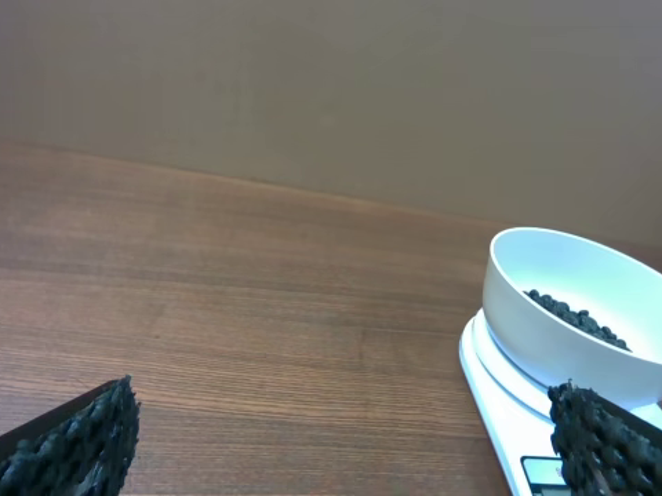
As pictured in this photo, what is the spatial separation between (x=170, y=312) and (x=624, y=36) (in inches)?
24.02

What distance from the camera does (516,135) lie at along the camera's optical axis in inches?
23.39

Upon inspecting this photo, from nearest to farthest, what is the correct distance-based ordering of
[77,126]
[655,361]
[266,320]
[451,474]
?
[655,361], [451,474], [266,320], [77,126]

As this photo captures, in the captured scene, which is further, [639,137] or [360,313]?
[639,137]

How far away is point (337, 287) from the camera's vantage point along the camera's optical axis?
17.00 inches

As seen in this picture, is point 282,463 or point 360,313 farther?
point 360,313

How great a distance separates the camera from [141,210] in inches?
19.12

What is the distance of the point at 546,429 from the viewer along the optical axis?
0.292 meters

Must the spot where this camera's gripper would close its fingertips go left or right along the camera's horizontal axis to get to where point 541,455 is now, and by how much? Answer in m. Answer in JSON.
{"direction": "right", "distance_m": 0.129}

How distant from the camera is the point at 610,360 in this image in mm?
254

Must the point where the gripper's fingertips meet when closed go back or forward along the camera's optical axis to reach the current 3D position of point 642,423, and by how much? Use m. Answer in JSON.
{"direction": "back", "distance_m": 0.022}

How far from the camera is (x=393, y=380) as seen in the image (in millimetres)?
339

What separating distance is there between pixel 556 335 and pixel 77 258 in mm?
382

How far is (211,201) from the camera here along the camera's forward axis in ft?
1.744

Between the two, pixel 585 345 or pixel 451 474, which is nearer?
pixel 585 345

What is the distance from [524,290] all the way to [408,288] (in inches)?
4.41

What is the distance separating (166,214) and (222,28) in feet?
0.733

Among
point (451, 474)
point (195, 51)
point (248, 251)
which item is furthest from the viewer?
point (195, 51)

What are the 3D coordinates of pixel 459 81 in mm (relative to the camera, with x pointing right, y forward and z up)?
(163, 555, 210)

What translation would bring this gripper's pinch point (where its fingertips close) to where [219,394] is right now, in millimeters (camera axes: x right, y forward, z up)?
(-77, 205, -63)

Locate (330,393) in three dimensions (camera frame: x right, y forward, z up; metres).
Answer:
(0.000, 0.317, -0.103)

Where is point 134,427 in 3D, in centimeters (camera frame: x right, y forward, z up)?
(-4.2, 9.8, -3.9)

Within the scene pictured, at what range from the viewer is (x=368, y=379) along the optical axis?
336 millimetres

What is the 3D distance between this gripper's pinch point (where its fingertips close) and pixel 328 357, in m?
0.259

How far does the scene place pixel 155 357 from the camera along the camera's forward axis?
1.041 ft

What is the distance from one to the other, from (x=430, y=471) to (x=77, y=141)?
0.555 metres

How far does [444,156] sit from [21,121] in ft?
1.754
